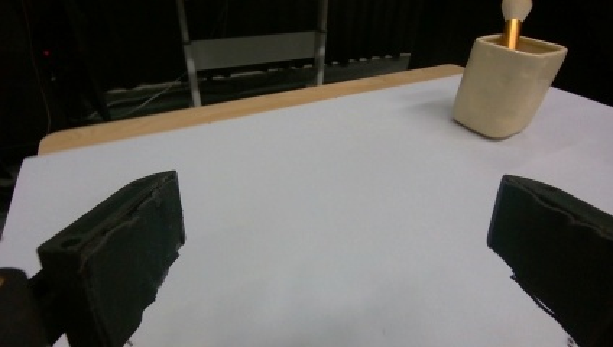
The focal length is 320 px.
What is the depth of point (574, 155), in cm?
39.1
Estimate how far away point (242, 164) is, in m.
0.343
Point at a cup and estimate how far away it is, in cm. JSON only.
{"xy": [508, 87], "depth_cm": 36.6}
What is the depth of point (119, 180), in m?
0.312
